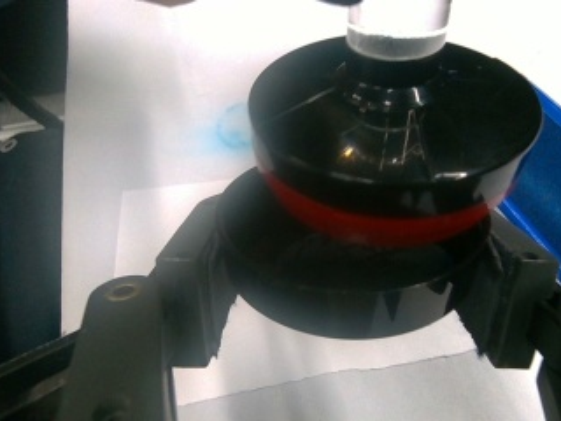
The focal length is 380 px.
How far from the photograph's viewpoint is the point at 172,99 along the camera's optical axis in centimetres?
24.4

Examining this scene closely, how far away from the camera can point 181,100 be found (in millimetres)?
244

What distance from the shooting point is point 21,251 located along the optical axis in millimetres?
202

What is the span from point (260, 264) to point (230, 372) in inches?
3.23

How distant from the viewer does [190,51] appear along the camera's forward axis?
278mm

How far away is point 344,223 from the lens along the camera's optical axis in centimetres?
6.7

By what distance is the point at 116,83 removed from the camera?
25.4 cm

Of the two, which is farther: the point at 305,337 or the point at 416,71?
the point at 305,337

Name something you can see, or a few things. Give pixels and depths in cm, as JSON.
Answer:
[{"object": "black bottom cap", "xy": [340, 285], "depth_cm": 7.3}]

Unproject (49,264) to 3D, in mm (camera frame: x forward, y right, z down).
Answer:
(194, -112, 26)

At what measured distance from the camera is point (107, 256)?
176 mm

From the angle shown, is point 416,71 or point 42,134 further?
point 42,134

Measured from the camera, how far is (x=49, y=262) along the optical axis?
19.5cm

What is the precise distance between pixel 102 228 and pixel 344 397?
132mm

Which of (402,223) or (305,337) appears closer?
(402,223)

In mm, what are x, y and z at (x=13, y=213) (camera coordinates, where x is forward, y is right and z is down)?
(220, -148, 1)

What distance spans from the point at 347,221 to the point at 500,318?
40mm

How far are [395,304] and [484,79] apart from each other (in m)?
0.048
